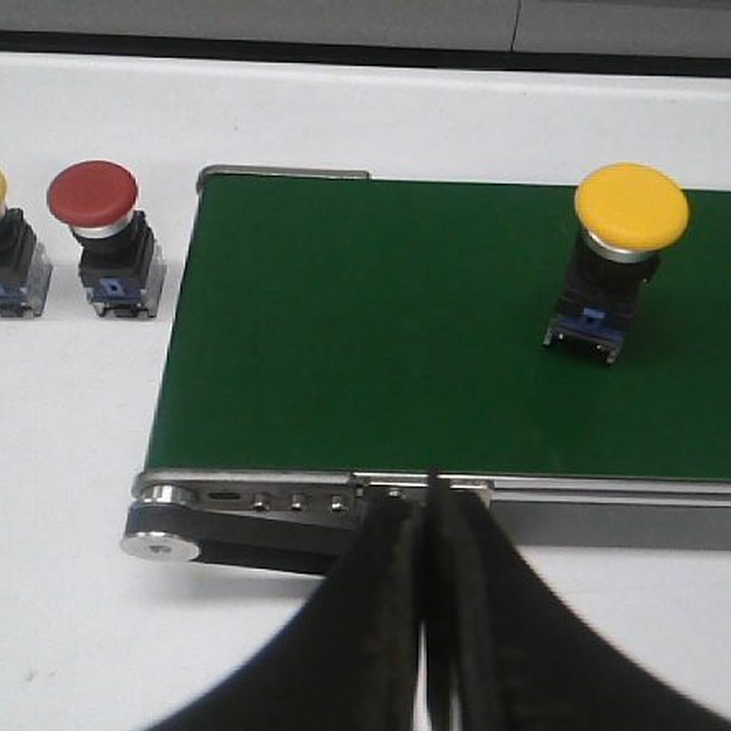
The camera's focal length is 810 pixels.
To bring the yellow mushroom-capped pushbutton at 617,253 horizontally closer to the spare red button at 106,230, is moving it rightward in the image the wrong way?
yes
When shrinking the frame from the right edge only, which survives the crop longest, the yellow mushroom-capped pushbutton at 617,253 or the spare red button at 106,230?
the spare red button
